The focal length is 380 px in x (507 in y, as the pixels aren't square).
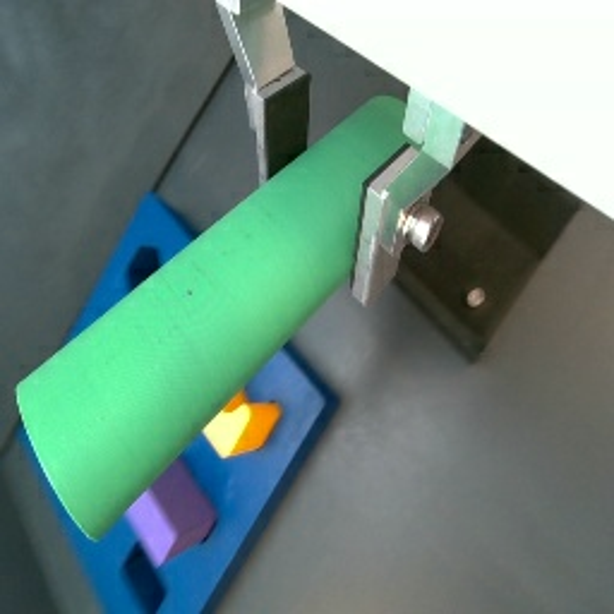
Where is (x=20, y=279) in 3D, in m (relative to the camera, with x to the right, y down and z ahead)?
(-0.300, -0.024, 0.399)

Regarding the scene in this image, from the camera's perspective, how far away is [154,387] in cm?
10.9

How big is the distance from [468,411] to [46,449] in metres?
0.274

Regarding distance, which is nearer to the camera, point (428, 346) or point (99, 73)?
point (428, 346)

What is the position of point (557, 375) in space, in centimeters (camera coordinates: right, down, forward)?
(18.6, 3.6, 26.9)

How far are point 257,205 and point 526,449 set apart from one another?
246mm

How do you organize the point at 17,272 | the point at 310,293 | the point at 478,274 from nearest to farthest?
the point at 310,293
the point at 478,274
the point at 17,272

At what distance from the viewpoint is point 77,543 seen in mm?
334

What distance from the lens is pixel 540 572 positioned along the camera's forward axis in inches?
10.15

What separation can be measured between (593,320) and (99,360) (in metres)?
0.311

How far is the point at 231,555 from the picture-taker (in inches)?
11.18

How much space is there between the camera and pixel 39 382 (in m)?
0.106

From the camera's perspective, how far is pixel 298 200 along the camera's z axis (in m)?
0.139

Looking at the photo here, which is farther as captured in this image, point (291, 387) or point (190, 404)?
point (291, 387)

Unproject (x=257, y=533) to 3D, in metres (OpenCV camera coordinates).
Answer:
(-0.035, 0.142, 0.315)

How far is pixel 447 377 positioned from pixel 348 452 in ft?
0.300

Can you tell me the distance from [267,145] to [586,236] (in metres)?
0.255

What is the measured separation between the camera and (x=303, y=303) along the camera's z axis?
0.136 m

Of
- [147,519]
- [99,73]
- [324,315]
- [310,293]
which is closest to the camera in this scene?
[310,293]

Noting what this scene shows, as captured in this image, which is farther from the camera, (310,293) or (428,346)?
(428,346)

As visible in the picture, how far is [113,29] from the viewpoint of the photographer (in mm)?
360

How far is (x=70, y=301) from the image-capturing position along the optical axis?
1.382 feet

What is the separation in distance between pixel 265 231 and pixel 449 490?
233 millimetres
